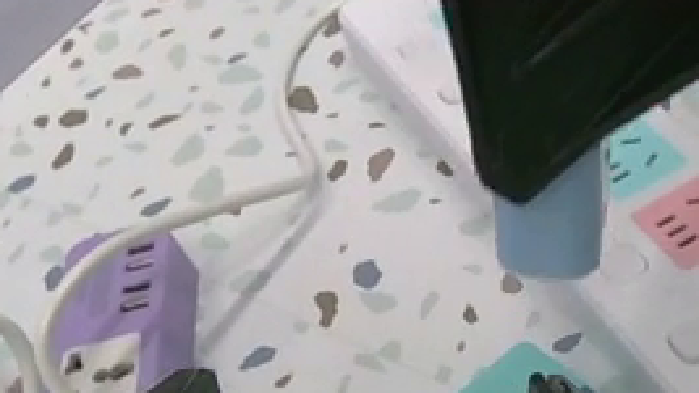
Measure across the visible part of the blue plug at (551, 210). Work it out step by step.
Real size ≈ 2.6 cm
Opposite edges: (496, 210), (603, 210)
Apparent size = 603 - 496 = 107 px
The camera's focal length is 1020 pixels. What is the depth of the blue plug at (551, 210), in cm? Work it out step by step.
Depth = focal length * real size / apparent size = 1020 * 2.6 / 107 = 24.8 cm
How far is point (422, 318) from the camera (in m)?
0.41
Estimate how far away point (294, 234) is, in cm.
45.9
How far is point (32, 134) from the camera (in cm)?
56.1
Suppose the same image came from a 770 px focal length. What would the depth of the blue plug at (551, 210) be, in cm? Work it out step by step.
Depth = focal length * real size / apparent size = 770 * 2.6 / 107 = 18.7 cm
